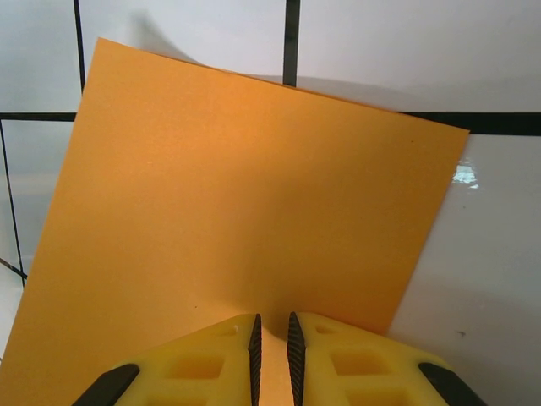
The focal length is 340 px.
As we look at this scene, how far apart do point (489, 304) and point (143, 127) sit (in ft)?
0.344

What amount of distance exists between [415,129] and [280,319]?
60mm

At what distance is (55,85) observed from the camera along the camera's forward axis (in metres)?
0.149

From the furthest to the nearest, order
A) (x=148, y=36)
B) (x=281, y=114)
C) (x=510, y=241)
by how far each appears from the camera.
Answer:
(x=148, y=36)
(x=281, y=114)
(x=510, y=241)

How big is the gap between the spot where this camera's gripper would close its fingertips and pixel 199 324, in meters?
0.030

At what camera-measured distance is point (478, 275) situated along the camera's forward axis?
0.065m

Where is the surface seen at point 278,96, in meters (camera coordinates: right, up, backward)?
(0.002, 0.027, -0.083)

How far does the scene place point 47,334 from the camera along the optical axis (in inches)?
5.72

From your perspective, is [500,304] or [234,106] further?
[234,106]

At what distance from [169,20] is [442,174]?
90 millimetres

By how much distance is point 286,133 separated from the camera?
83mm

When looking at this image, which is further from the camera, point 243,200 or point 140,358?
point 243,200

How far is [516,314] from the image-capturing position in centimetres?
6.3

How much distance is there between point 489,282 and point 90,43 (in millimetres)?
151

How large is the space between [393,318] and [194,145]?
2.78 inches

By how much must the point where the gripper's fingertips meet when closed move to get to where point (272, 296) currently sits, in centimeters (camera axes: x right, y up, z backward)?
(-0.1, 0.9, -0.1)

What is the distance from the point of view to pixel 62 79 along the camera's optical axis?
0.145m

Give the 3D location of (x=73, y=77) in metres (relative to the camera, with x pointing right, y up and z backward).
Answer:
(-0.083, 0.054, -0.139)

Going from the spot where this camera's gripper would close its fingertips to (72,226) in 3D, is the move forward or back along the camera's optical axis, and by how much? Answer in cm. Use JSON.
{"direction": "forward", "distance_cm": 3.7}

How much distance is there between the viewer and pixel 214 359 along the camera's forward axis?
0.226ft

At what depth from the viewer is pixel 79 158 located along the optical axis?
0.123 m

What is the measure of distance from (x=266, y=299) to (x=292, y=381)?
2.3cm

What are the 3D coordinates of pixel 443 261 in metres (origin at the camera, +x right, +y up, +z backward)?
(0.036, -0.011, -0.069)

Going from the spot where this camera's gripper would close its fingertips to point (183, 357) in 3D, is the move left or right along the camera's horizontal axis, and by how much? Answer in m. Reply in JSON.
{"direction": "left", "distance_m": 0.020}

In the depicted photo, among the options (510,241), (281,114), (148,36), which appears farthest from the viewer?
(148,36)

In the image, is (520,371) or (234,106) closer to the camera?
(520,371)

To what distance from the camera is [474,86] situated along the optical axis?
6.0 cm
